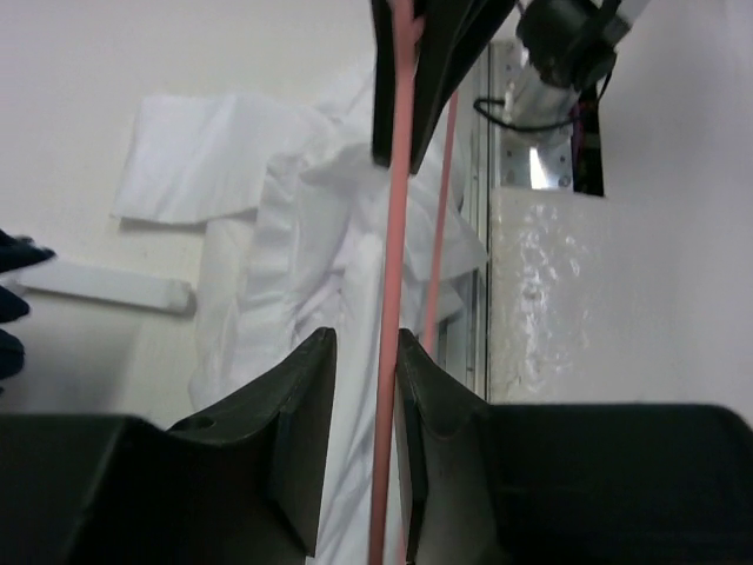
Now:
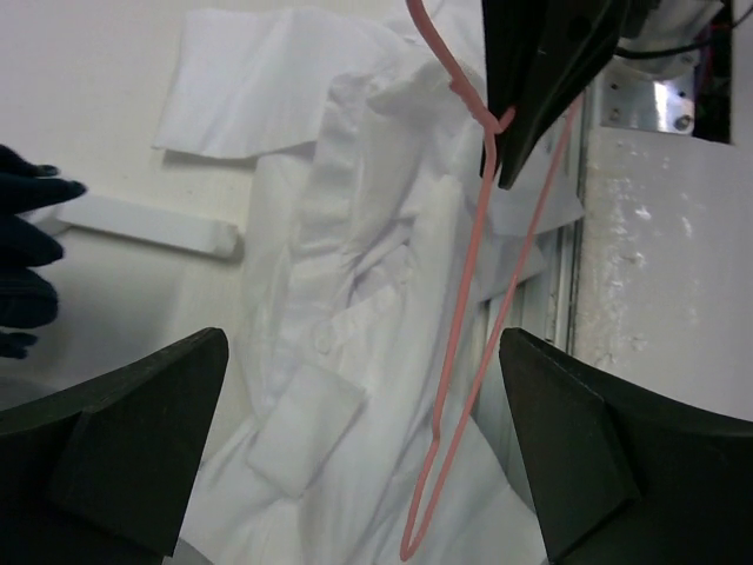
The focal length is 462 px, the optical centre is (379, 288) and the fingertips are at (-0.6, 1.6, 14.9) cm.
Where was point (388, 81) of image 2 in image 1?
[316, 159]
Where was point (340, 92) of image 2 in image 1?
[276, 168]
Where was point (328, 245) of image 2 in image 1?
[272, 296]
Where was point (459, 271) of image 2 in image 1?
[384, 313]
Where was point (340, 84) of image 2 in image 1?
[276, 162]
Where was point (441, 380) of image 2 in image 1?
[374, 407]
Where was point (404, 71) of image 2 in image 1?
[329, 150]
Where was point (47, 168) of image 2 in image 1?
[25, 240]
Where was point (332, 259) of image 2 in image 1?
[276, 308]
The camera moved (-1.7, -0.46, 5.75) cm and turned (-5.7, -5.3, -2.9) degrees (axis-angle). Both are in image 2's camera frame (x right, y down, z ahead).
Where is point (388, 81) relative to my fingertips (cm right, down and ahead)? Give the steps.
Match in image 1: (316, 159)
Lens distortion: small
Without the rotation = (316, 159) rotated by (5.7, 5.3, 2.9) degrees = (366, 107)
Shift in y = 107 - 81 = 26 px
Pixels from centre = 107 - 288 = -181 px
Depth = (focal length · move down - pixels from centre · move ahead) / shift = (462 · (-0.46) - (-181) · 5.75) / 26 = (-212.52 - (-1040.75)) / 26 = 828.23 / 26 = 31.9 cm
Right of the camera = (x - centre x) · depth / focal length = (388 - 379) · 31.9 / 462 = 0.6 cm
Down from the camera = (y - centre y) · depth / focal length = (81 - 288) · 31.9 / 462 = -14.3 cm
From the fingertips = (right, down, depth) - fingertips = (0.6, -14.3, 31.9) - (-0.6, 1.6, 14.9) = (1.2, -15.9, 17.0) cm
Between the fingers? no
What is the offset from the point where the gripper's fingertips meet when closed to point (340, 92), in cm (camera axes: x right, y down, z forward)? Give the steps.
Match in image 1: (276, 168)
Lens distortion: small
Without the rotation = (276, 168) rotated by (5.7, 5.3, 2.9) degrees = (325, 116)
Shift in y = 116 - 92 = 24 px
Pixels from centre = 116 - 288 = -172 px
Depth = (focal length · move down - pixels from centre · move ahead) / shift = (462 · (-0.46) - (-172) · 5.75) / 24 = (-212.52 - (-989)) / 24 = 776.48 / 24 = 32.4 cm
Right of the camera = (x - centre x) · depth / focal length = (340 - 379) · 32.4 / 462 = -2.7 cm
Down from the camera = (y - centre y) · depth / focal length = (92 - 288) · 32.4 / 462 = -13.7 cm
From the fingertips = (right, down, depth) - fingertips = (-2.7, -13.7, 32.4) - (-0.6, 1.6, 14.9) = (-2.1, -15.3, 17.5) cm
Between the fingers? no
